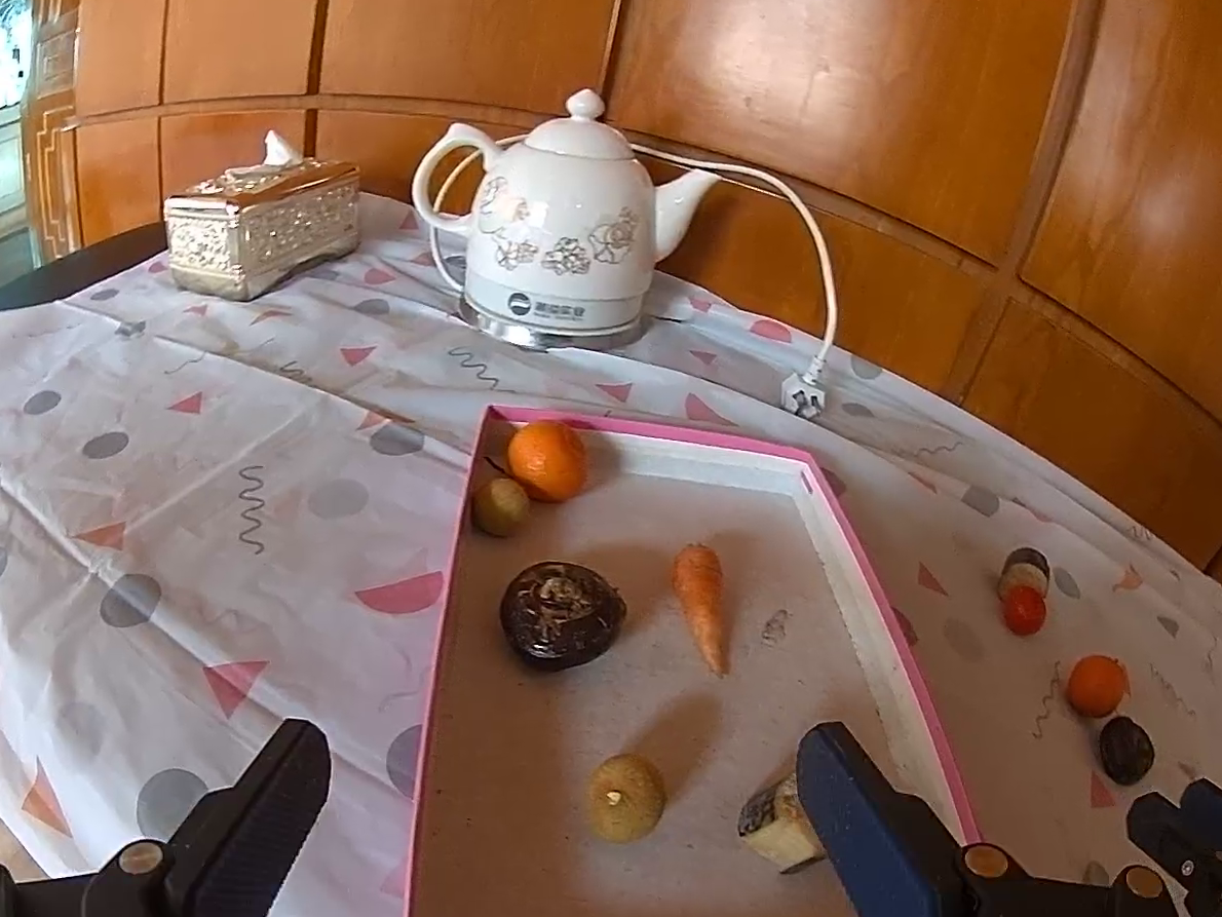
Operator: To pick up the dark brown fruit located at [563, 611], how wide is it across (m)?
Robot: approx. 0.044m
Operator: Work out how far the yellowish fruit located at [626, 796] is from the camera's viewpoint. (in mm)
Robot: approx. 179mm
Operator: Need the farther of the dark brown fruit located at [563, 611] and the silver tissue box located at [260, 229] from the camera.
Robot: the silver tissue box
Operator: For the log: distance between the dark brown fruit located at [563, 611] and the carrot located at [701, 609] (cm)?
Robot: approx. 6.4cm
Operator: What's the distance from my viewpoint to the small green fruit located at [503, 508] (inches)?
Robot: approx. 10.9in
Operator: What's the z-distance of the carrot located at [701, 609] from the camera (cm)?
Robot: approx. 25.7cm
